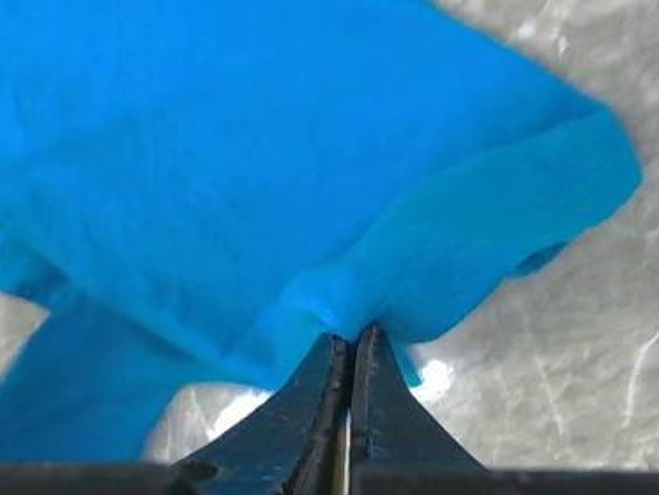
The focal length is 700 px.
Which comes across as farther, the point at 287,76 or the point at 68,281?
the point at 68,281

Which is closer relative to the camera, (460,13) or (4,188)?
(460,13)

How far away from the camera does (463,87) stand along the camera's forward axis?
363mm

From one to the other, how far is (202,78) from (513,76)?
0.577 feet

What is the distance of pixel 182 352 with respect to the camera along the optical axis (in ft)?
1.393

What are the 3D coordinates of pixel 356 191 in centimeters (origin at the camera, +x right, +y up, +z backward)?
(1.5, 3.1, -38.7)

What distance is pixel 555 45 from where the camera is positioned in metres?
0.347

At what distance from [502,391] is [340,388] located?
0.287 m

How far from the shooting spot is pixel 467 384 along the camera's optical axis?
1.252ft

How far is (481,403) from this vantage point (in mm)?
380

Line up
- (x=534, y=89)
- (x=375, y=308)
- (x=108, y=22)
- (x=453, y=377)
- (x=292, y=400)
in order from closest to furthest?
(x=292, y=400)
(x=375, y=308)
(x=534, y=89)
(x=453, y=377)
(x=108, y=22)

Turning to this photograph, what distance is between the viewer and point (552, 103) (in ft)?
1.141

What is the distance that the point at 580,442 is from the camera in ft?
1.202

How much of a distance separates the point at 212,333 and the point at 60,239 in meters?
0.112

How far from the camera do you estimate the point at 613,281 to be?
0.352m

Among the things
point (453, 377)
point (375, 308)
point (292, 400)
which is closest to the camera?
point (292, 400)

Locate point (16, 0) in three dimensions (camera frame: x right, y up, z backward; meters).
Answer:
(-0.189, 0.150, -0.436)

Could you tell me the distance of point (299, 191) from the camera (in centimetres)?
39.7

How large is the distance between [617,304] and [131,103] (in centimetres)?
29.9

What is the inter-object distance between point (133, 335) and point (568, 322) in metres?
0.256

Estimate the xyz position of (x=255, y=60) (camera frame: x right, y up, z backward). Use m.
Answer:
(-0.041, 0.105, -0.396)

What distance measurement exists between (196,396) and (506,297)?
0.652ft

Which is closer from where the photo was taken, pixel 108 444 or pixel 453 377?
pixel 453 377
